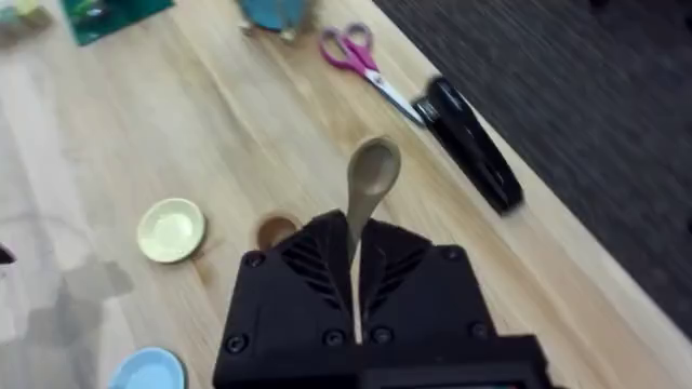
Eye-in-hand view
The distance between the lens and the surface at (633,42) is 1.588m.
From the lens, the container at (275,229) is about 0.436m away.
In camera coordinates, the surface at (18,165) has a depth of 0.528m.
The 3D distance between the container at (275,229) and the surface at (18,165) comes to 0.380m.
